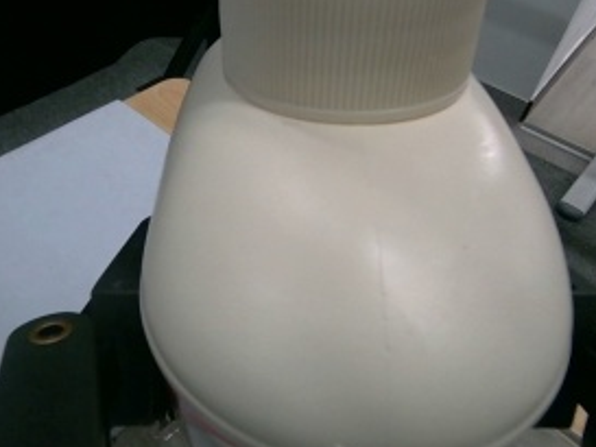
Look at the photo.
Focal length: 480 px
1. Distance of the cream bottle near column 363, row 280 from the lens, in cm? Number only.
6.0
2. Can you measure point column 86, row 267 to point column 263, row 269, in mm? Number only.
309
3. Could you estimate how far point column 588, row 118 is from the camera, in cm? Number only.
156.4
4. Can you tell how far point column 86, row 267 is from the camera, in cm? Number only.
33.2
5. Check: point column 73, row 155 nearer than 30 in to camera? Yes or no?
Yes.
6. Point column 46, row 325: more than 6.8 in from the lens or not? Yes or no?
No.
